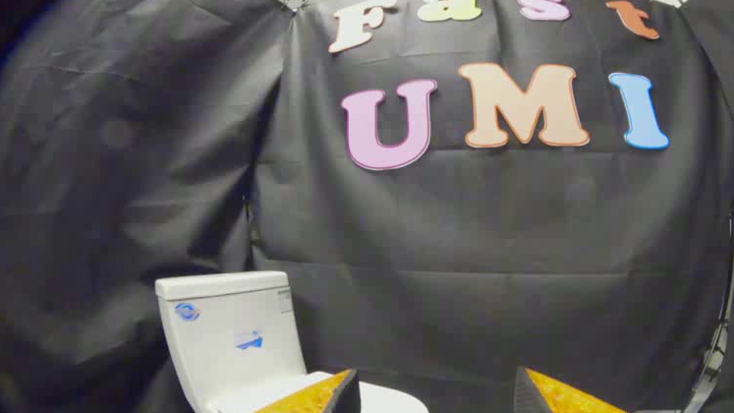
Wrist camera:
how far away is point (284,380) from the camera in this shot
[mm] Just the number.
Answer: 691
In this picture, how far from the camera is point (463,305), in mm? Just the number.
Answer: 763
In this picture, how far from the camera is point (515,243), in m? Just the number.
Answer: 0.735
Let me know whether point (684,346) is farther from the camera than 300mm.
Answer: yes
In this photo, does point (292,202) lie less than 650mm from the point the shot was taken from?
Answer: no
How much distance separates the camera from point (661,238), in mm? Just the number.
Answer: 572
